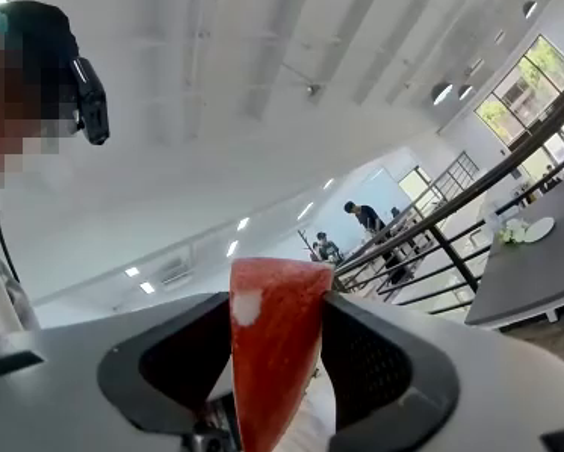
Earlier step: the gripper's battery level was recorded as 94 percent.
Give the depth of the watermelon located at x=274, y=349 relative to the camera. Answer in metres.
0.1 metres
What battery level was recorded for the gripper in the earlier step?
The recorded battery level was 94 percent.
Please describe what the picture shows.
The picture shows a gripper holding a red, wedge-shaped object in a bright indoor space, with people and a railing in the background.
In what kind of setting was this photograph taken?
The photograph was taken indoors, in a large, bright room with railings and windows.
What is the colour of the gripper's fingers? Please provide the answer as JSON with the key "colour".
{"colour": "black"}
